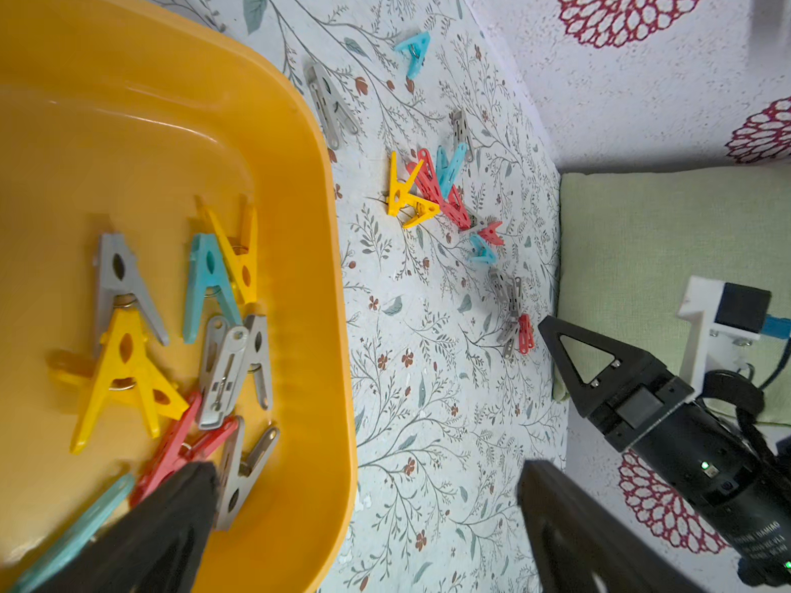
Prompt: To grab the storage box at (73, 144), do I steer left or right?
Response: left

Prompt: Where does the storage box at (73, 144) lie vertically with respect to the gripper's line of approach, according to the wrist camera, in inches?
Response: 3in up

Prompt: Advance the TCP 7.5in along its approach direction: would it remain short of the storage box at (73, 144)? True or false?
Response: false

